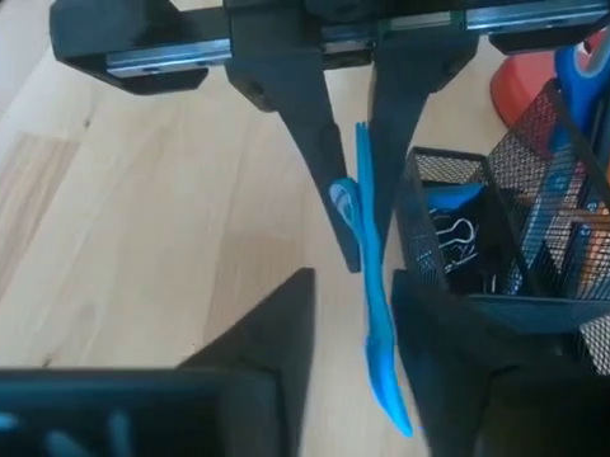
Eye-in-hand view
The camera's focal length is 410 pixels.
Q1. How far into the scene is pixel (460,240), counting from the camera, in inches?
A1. The distance between the lens and pixel (460,240) is 9.3in.

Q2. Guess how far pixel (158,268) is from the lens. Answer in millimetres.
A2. The range from the camera to pixel (158,268) is 219mm.

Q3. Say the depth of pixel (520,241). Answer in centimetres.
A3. The range from the camera to pixel (520,241) is 22.7cm.

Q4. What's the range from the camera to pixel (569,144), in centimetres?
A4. From where the picture was taken, pixel (569,144) is about 20.4cm away.

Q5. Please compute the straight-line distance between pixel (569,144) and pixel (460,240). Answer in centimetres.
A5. distance from pixel (569,144) to pixel (460,240) is roughly 7.4cm

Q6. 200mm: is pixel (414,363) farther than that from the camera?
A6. no

